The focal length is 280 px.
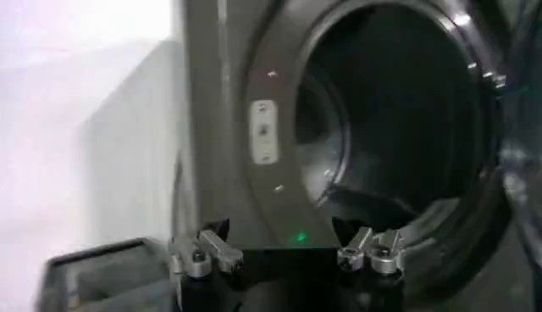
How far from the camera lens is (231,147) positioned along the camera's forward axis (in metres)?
0.363

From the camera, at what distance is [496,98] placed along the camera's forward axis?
50.8cm

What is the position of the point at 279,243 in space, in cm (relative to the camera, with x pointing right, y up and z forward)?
(1.0, -11.4, 37.9)

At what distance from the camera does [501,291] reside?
531mm

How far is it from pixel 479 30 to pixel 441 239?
0.381 metres

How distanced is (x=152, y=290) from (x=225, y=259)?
0.544m

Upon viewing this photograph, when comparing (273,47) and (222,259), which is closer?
(222,259)

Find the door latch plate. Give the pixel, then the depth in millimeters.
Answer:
(264, 131), 369 millimeters

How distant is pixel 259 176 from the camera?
0.371 m

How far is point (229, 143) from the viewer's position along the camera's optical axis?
14.25 inches

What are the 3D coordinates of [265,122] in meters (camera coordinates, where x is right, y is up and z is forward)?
(-0.008, 0.049, 0.369)

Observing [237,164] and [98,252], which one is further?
[98,252]

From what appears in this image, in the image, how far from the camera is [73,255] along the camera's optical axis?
2.529ft

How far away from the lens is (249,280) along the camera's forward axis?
132mm

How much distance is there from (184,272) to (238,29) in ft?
1.012

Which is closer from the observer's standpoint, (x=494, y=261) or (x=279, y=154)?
(x=279, y=154)

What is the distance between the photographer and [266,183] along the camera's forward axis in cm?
37.3

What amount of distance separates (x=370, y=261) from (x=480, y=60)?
1.789ft
